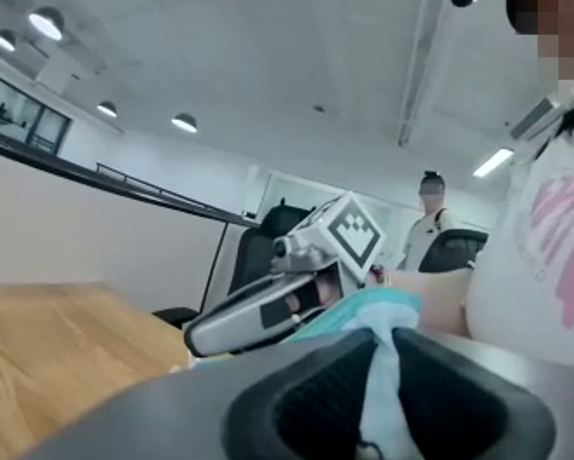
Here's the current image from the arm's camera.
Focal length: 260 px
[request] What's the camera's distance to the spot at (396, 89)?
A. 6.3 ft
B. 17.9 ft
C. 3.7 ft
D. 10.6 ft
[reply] D. 10.6 ft
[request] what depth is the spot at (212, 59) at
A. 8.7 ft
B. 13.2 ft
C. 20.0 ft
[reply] B. 13.2 ft
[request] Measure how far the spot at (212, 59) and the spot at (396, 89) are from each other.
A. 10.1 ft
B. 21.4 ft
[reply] A. 10.1 ft
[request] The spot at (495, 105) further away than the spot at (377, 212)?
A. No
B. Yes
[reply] A. No
